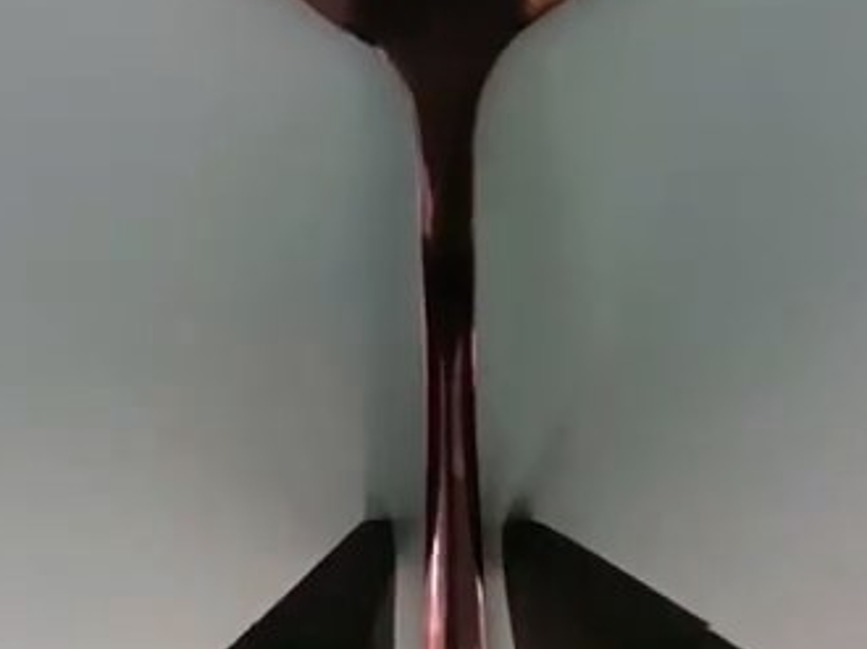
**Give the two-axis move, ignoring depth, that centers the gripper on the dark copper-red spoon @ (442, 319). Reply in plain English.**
Just 0.2 centimeters to the left and 3.1 centimeters up.

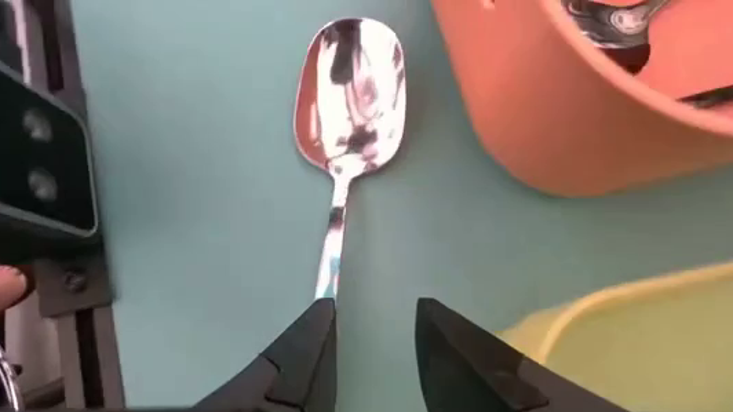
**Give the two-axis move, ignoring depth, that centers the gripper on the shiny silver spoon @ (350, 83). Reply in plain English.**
Just 0.6 centimeters to the left and 5.5 centimeters up.

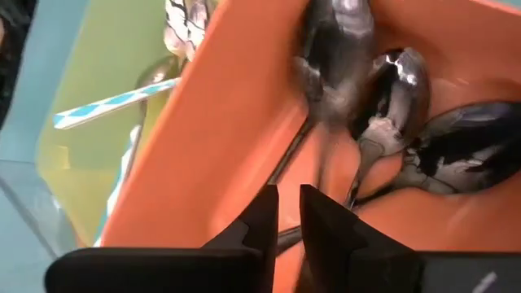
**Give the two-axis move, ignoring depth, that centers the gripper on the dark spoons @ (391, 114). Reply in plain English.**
Just 5.4 centimeters to the right and 2.7 centimeters up.

